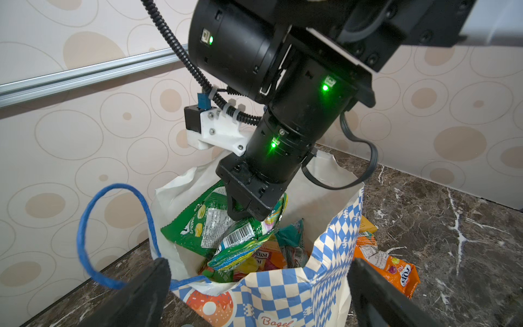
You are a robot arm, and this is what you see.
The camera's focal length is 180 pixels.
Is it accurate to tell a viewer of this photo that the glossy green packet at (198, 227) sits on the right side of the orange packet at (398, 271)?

no

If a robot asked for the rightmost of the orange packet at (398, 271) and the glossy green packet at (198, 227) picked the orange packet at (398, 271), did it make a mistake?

no

